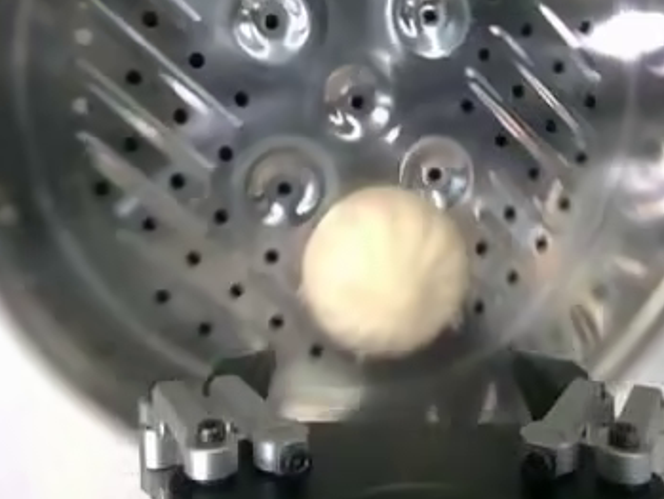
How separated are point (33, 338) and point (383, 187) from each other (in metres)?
0.146

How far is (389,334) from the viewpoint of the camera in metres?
0.261

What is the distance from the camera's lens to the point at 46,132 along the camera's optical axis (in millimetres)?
246

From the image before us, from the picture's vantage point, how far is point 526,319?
30.4cm

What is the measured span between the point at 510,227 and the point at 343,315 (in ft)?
0.333

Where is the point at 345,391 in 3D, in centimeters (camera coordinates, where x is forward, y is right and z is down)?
(30.1, 0.7, 6.7)

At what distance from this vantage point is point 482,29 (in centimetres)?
27.7

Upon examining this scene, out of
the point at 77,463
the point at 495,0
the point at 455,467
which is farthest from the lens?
the point at 77,463

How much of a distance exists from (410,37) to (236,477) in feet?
0.657

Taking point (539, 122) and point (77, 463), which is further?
point (77, 463)

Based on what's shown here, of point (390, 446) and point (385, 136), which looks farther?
point (385, 136)

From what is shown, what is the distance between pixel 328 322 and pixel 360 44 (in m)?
0.121

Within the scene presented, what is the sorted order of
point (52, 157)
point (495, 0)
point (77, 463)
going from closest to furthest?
point (52, 157), point (495, 0), point (77, 463)

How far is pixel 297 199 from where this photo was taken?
0.928 ft

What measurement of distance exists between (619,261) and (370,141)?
0.412 feet

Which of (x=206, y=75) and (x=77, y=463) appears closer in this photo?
(x=206, y=75)

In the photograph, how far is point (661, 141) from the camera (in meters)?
0.276

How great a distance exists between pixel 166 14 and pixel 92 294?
0.117 metres

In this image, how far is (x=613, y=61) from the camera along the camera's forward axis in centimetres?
28.8

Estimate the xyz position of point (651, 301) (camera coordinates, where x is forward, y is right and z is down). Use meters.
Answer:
(0.250, 0.132, 0.022)

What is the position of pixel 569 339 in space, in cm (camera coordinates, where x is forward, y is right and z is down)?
(27.0, 10.5, 4.0)

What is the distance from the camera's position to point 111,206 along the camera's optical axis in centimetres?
26.7

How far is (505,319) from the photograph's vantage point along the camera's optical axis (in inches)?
12.10
